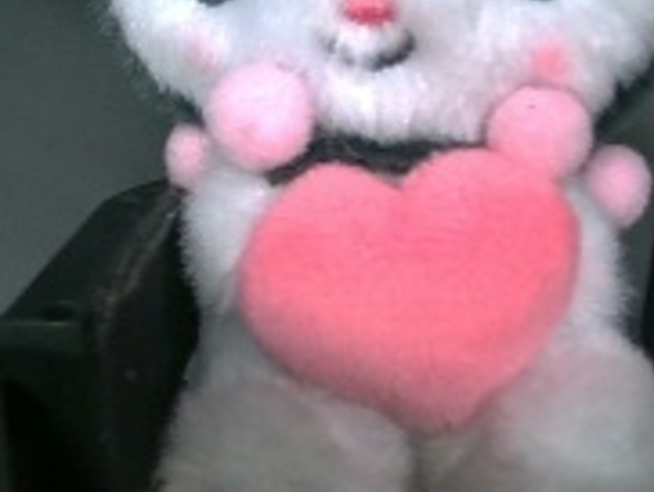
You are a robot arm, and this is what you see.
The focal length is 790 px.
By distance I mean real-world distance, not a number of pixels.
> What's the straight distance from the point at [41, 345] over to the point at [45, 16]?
73 millimeters.
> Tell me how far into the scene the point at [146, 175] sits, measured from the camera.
121 millimeters.
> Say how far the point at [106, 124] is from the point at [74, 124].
5 millimeters.
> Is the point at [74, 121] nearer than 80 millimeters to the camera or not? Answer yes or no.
No.
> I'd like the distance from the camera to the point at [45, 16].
120 millimeters.
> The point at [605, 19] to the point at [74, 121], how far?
84 millimeters.
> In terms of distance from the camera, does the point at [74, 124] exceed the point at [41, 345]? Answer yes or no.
Yes.
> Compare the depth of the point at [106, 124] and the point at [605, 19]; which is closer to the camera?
The point at [605, 19].
